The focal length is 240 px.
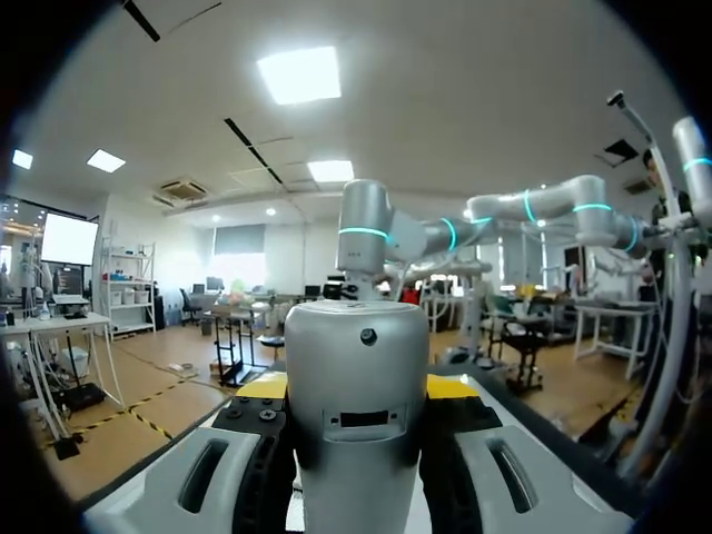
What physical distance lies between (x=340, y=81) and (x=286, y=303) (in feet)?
11.86

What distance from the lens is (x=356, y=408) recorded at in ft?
0.21

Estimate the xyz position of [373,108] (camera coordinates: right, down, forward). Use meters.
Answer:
(0.112, -1.568, 1.823)

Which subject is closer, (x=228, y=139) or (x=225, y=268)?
(x=228, y=139)

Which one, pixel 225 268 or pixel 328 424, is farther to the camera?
pixel 225 268

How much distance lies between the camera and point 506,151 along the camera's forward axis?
2.24m

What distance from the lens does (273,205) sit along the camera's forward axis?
13.865 feet

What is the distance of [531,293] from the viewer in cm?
350.1

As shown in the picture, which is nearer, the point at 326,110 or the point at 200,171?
the point at 326,110

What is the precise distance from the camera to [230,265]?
15.190 feet

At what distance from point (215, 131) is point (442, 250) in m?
2.64

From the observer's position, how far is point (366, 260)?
1.421 feet

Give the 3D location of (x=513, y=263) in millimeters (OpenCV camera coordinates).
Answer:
(3182, -240, 4202)

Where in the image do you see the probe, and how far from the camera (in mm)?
(357, 412), 64 mm

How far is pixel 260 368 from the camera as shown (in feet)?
7.88

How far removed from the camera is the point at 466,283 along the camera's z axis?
7.080 ft

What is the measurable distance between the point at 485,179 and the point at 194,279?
20.447 ft

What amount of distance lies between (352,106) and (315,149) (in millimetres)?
903
